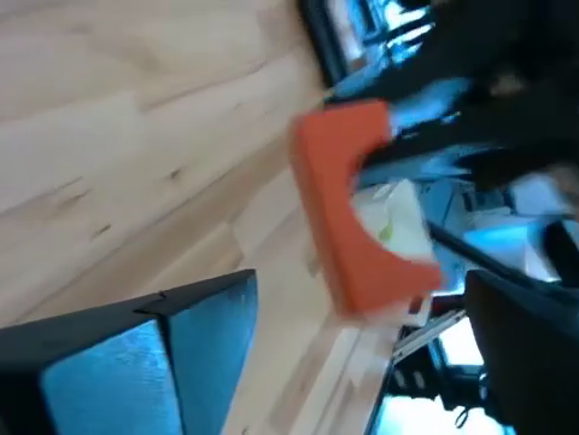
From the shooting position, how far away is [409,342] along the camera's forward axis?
65.5 cm

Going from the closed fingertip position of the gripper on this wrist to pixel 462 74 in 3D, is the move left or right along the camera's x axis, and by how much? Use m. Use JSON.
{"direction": "right", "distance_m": 0.043}

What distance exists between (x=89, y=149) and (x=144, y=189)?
0.047 m

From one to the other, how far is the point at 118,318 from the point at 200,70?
0.354m

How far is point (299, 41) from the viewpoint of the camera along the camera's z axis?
1.779 feet

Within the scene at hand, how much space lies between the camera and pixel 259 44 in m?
0.467

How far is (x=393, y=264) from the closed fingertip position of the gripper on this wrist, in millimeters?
13

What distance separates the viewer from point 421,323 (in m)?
0.550

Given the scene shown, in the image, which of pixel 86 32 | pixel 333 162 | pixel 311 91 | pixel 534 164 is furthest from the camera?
pixel 311 91

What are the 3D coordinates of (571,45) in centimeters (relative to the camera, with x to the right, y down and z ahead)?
(10.5, -6.4, 13.5)

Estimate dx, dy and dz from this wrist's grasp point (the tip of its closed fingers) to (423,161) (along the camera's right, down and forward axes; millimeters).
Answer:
(28, -41, 30)

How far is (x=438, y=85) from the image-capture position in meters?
0.137

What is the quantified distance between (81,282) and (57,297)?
1.7cm

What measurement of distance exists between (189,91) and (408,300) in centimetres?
31.5

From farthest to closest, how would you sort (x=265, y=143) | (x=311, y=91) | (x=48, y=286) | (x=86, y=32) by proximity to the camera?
(x=311, y=91)
(x=265, y=143)
(x=86, y=32)
(x=48, y=286)

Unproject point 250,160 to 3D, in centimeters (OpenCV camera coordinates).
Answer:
(-4.0, -6.0, 42.0)

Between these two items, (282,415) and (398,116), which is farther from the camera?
(282,415)

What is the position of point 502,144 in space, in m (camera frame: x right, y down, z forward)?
(0.077, -0.027, 0.135)

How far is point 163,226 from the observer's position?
32.2cm

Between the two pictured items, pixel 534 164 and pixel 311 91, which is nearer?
pixel 534 164

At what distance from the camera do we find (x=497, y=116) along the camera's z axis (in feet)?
0.427

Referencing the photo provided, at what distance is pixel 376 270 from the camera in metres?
0.112

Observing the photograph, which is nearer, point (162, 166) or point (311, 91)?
point (162, 166)

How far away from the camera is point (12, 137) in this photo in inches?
9.73

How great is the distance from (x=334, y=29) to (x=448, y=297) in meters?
0.485

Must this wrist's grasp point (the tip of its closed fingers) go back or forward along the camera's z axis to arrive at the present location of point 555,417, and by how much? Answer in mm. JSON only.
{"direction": "back", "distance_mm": 43}

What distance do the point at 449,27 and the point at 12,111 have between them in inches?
9.82
